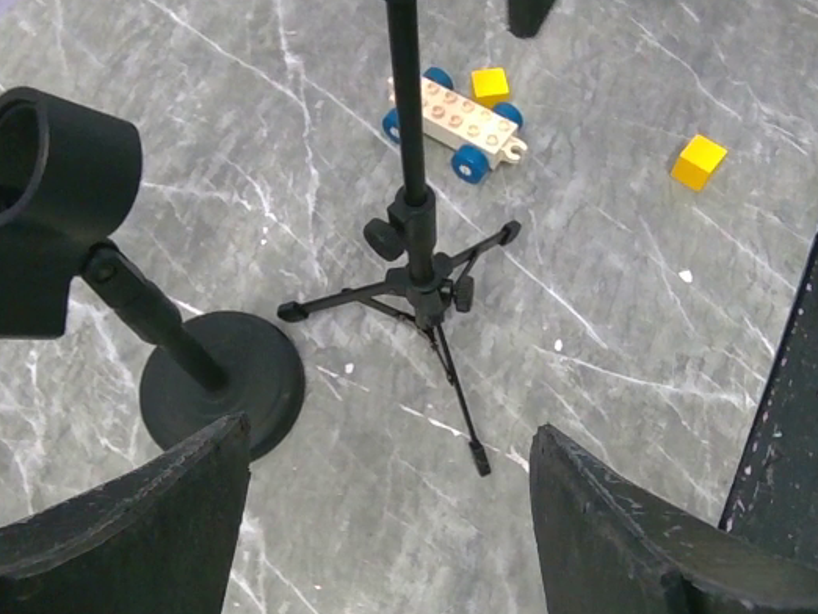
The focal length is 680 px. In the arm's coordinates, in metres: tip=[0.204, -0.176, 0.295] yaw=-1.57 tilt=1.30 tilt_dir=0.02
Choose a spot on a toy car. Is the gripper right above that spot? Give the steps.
Toy car: pixel (452, 127)
Where the gripper would land: (434, 572)
Error right in the picture ≈ 0.014 m
Error up in the picture ≈ 0.310 m
Picture right, in the arm's axes = (cos(yaw), sin(yaw)) = (cos(-1.57), sin(-1.57)) = (0.001, -1.000)
Picture up, in the arm's axes = (-sin(yaw), cos(yaw)) = (1.000, 0.001)
Move = error right × picture right + error up × picture up = 0.014 × (0.001, -1.000) + 0.310 × (1.000, 0.001) = (0.310, -0.014) m
Target = tip + move = (0.204, -0.176) + (0.310, -0.014) = (0.514, -0.190) m
Length of the move = √(0.310² + (-0.014)²) = 0.310 m
Lined up (within 0.02 m)? 0.310 ≥ 0.02, so no
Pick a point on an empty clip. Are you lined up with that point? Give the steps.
Empty clip: pixel (44, 196)
Where the gripper would land: (434, 572)
Error right in the picture ≈ -0.124 m
Error up in the picture ≈ 0.096 m
Picture right, in the arm's axes = (cos(yaw), sin(yaw)) = (cos(-1.57), sin(-1.57)) = (0.001, -1.000)
Picture up, in the arm's axes = (-sin(yaw), cos(yaw)) = (1.000, 0.001)
Move = error right × picture right + error up × picture up = -0.124 × (0.001, -1.000) + 0.096 × (1.000, 0.001) = (0.096, 0.124) m
Target = tip + move = (0.204, -0.176) + (0.096, 0.124) = (0.300, -0.052) m
Length of the move = √(0.096² + 0.124²) = 0.157 m
Lined up (within 0.02 m)? 0.157 ≥ 0.02, so no
